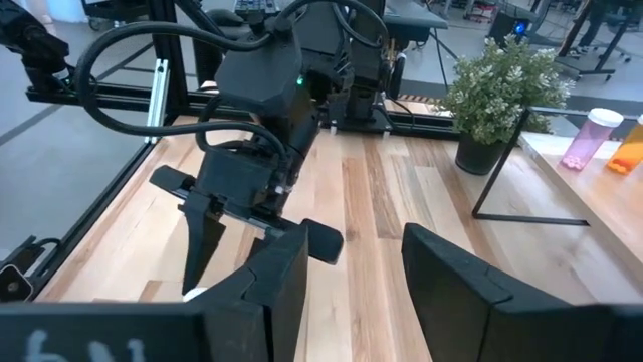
Depth reading at the white cap located at (604, 116)?
31.6 cm
How should I move — left/right, up/down — so the gripper aims at the white cap located at (604, 116)?
26.3 cm to the right, 0.5 cm up
